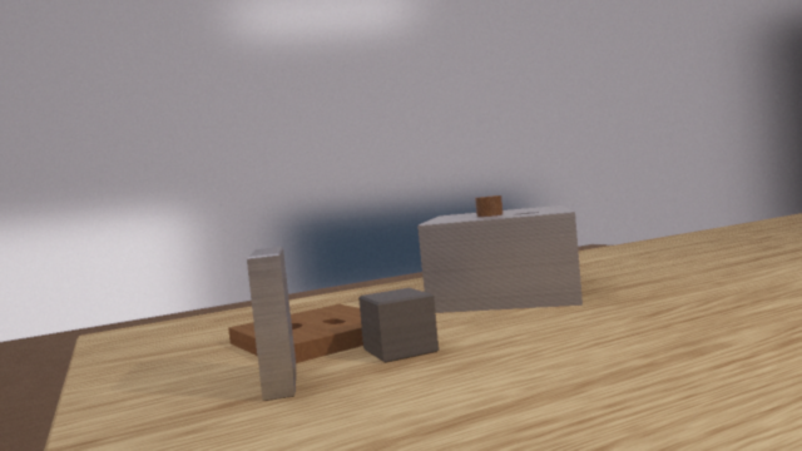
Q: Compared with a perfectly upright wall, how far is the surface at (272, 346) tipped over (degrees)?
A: 0 deg
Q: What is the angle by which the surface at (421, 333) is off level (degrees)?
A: 90 deg
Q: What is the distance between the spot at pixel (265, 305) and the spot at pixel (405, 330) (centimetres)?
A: 9.4 cm
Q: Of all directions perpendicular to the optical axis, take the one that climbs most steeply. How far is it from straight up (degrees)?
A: 3 deg
